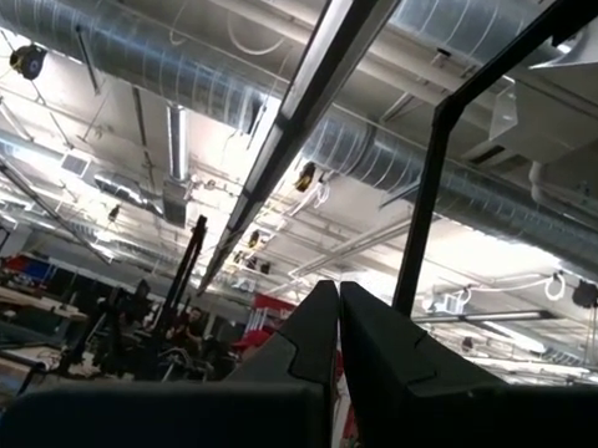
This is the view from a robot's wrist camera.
point (479, 290) farther than point (238, 66) by: 1.93 m
point (118, 88) farther than point (485, 154) by: 0.55 m
point (502, 346) farther than point (52, 115) by: 1.13 m
point (279, 331) camera distance: 0.07 m
3D dist point (479, 290) to point (118, 88): 3.81 m
